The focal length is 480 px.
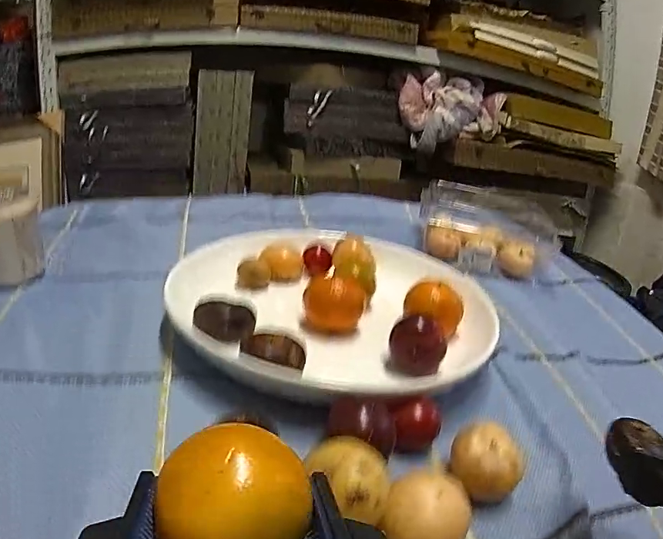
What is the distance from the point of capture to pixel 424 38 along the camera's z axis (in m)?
1.398

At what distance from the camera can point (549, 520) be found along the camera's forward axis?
22.3cm

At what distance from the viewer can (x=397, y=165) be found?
149.8 cm

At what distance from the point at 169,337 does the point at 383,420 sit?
0.184m

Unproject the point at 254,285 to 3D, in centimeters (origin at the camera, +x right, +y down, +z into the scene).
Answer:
(-6.6, 1.3, 40.5)

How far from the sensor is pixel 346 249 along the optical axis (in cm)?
42.3

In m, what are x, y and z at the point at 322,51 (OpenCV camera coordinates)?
(0.001, -0.687, 1.386)

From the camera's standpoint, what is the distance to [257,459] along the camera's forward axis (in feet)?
0.314

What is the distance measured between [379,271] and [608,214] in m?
1.634

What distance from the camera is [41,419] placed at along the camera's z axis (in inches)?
9.33

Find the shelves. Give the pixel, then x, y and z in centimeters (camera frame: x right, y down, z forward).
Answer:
(309, 33), at (-3.0, -70.3, 128.5)

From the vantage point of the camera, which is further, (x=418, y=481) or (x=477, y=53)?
(x=477, y=53)

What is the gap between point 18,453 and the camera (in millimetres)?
209

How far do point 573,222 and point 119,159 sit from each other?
156.8cm

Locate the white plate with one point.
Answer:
(463, 356)

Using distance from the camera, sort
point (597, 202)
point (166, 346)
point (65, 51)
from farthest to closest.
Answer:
point (597, 202), point (65, 51), point (166, 346)

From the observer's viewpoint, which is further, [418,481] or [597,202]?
[597,202]

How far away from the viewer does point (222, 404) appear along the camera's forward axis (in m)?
0.276

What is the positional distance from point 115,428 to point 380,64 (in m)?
1.486
